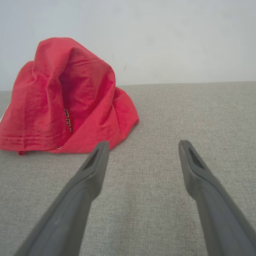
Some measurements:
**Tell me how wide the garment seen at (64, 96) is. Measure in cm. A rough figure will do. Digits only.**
16

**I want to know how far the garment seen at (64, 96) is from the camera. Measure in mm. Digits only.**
217

